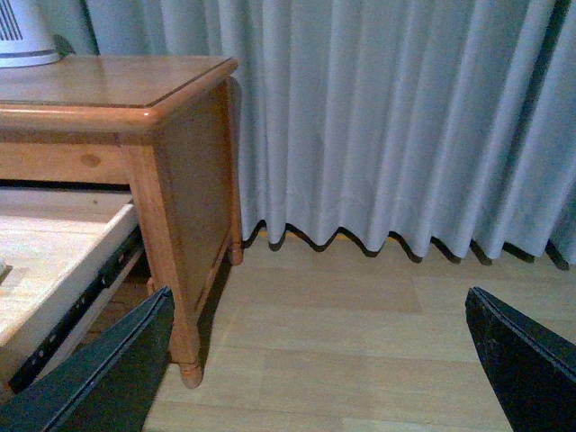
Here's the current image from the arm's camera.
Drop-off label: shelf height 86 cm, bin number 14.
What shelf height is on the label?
The shelf height on the label is 86 cm.
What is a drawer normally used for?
Storing things
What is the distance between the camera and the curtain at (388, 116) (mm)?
Around 812 mm.
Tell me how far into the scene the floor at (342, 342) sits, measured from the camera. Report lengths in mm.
Around 756 mm.
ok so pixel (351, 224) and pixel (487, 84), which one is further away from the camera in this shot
Pixel (351, 224).
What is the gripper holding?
The gripper isn't holding anything.
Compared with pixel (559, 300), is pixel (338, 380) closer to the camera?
Yes.
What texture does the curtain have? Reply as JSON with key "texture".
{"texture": "vertical folds"}
